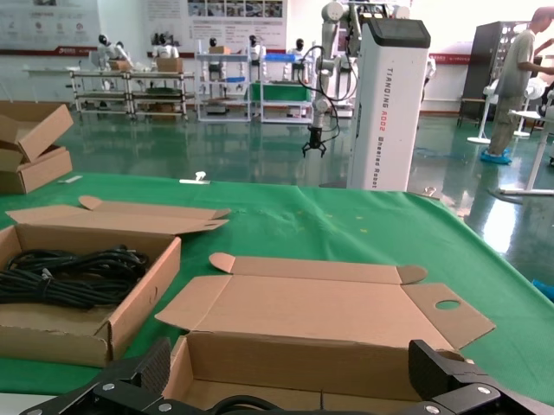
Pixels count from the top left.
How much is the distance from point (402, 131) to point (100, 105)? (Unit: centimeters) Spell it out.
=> five hundred five centimetres
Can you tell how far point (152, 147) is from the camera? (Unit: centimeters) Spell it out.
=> three hundred seventy-six centimetres
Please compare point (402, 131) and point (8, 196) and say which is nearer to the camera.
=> point (8, 196)
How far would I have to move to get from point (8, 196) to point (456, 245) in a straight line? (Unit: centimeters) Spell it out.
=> eighty-six centimetres
